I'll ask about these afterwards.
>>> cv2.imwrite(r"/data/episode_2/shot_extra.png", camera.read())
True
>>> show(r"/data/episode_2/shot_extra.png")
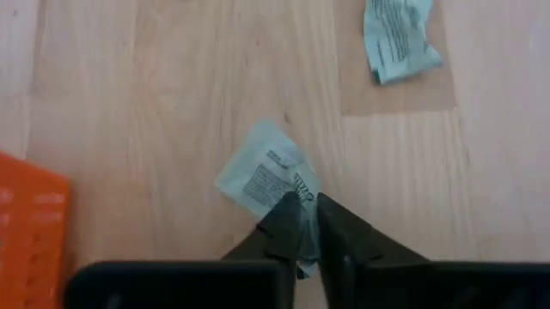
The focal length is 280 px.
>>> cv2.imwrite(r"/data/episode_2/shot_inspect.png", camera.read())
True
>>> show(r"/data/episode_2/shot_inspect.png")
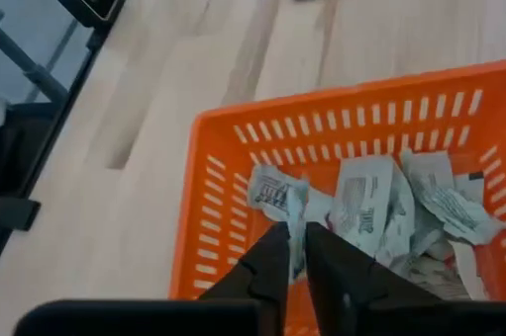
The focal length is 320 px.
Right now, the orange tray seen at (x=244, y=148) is 8.5 centimeters from the gripper tips.
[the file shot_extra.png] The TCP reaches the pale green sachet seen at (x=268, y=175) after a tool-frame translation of 1.4 centimeters to the left, 0.8 centimeters up and 0.9 centimeters forward.
